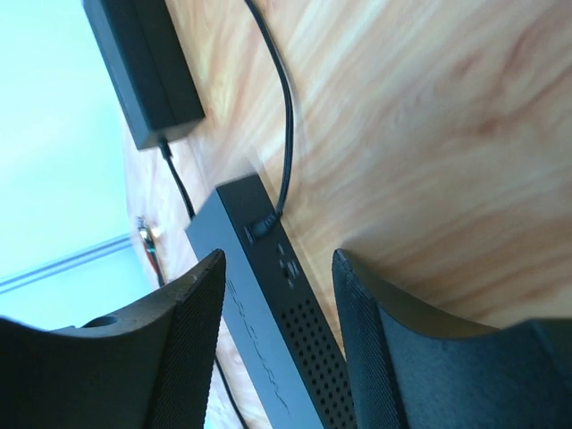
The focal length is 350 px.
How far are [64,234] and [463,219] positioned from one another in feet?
2.785

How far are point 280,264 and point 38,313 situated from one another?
0.916 m

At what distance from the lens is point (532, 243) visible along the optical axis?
0.267 ft

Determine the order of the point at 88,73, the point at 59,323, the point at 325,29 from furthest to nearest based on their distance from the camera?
the point at 59,323, the point at 88,73, the point at 325,29

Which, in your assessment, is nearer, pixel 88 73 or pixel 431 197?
pixel 431 197

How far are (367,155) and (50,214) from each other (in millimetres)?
707

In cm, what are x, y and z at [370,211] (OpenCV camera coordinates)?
(3.2, -0.1, 12.4)

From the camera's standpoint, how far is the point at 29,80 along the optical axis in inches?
14.31

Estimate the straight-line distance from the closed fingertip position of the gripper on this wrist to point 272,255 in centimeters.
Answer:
2.7

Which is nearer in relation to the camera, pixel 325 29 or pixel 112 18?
pixel 325 29

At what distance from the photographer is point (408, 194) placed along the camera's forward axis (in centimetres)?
10.7

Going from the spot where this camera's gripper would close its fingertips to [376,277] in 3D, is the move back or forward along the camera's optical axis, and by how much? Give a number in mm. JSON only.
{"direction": "back", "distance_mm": 40}

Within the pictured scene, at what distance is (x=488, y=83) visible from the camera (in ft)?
0.255

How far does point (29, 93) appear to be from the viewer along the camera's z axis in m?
0.378

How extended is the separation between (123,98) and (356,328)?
20.9 cm

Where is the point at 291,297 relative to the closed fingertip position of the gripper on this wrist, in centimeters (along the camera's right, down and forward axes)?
(0.6, 2.2, 2.5)

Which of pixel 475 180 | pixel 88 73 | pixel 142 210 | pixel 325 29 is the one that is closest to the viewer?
pixel 475 180

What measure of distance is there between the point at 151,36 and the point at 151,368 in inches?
7.89

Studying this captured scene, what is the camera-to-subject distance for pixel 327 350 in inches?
6.83

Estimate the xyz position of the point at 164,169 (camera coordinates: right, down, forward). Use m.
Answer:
(-0.118, -0.044, 0.350)

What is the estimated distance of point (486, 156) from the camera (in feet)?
0.274

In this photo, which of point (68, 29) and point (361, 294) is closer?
point (361, 294)

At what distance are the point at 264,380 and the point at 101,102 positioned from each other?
1.313 ft

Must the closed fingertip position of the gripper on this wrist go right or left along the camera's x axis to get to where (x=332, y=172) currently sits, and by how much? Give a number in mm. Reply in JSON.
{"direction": "right", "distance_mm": 21}

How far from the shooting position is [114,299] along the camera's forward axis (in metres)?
0.905

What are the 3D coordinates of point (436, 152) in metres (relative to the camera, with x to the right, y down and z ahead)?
(0.042, -0.017, 0.094)

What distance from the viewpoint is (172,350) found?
0.250ft
